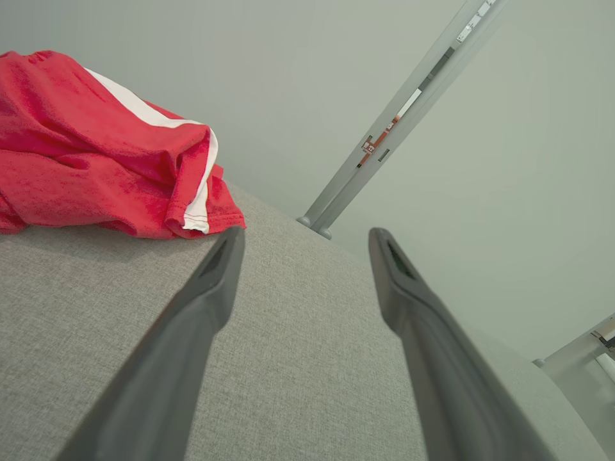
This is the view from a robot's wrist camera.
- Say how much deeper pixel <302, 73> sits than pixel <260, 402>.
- about 40.9 centimetres
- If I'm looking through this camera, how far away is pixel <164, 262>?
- about 26.4 centimetres
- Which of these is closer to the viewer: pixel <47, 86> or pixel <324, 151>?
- pixel <47, 86>
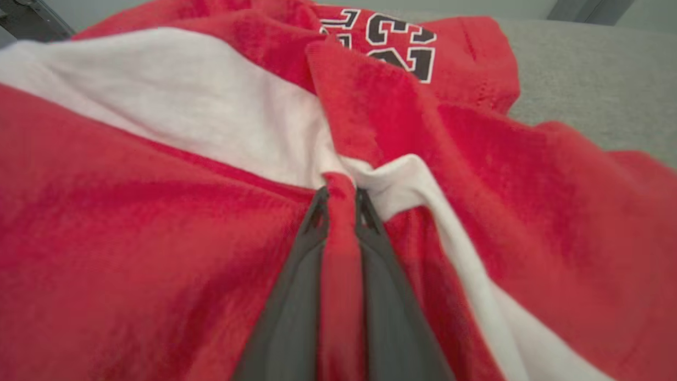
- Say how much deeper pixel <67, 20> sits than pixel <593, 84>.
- about 36.6 centimetres
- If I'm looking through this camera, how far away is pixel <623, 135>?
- about 12.2 centimetres
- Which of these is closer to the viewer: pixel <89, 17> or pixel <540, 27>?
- pixel <540, 27>
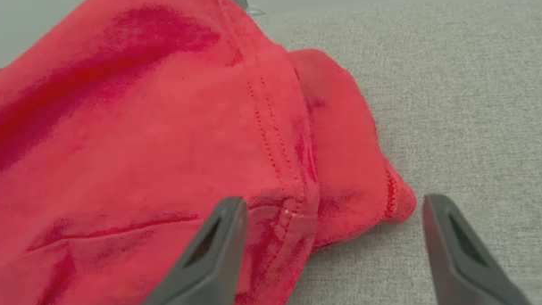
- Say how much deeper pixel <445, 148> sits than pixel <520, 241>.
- about 4.3 centimetres
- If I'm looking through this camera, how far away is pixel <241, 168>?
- about 15.1 centimetres
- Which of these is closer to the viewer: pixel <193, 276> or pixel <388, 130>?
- pixel <193, 276>
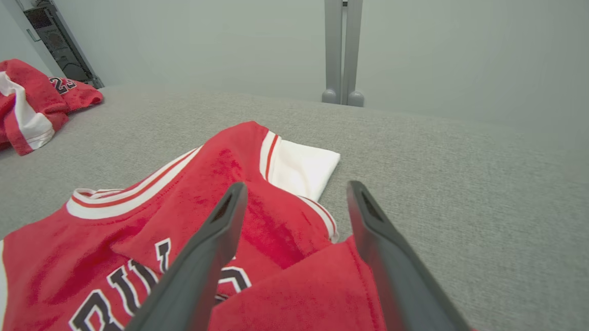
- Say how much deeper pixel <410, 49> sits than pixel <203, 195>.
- about 34.9 centimetres
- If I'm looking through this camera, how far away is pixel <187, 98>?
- about 40.8 centimetres
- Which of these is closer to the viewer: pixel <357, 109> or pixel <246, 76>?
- pixel <357, 109>
